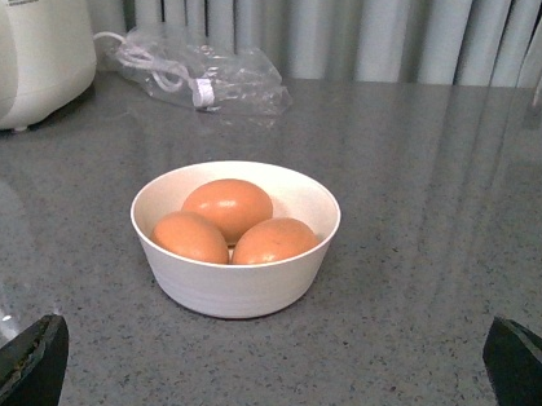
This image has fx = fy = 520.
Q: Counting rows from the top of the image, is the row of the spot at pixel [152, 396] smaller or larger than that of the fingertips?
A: larger
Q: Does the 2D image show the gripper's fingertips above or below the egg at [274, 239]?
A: below
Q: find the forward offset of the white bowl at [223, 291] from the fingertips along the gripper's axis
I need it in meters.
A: 0.131 meters
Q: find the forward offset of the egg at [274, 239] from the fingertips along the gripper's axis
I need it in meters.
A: 0.153 meters
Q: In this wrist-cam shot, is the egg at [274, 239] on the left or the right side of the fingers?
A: right
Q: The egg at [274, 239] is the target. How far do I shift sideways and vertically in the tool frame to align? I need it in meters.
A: 0.017 meters right, then 0.076 meters down
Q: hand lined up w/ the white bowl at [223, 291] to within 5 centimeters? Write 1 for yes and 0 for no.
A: 0
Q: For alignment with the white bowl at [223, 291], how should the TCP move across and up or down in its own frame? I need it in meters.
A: 0.010 meters left, then 0.093 meters down
